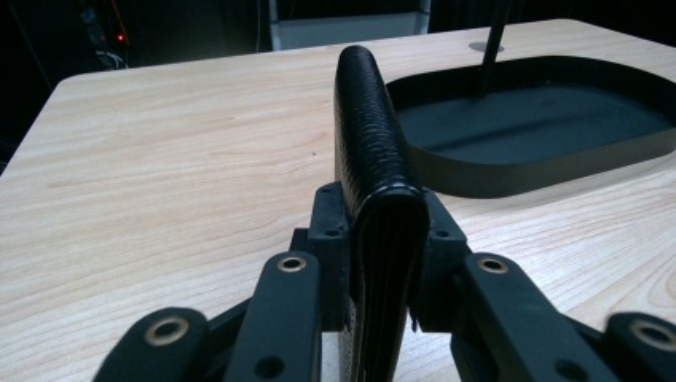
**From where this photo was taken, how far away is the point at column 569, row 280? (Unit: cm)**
19.2 cm

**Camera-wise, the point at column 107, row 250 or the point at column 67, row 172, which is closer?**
the point at column 107, row 250

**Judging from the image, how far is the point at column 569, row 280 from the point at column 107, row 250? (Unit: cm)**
27.1 cm

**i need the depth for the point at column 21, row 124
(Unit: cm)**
114.4 cm

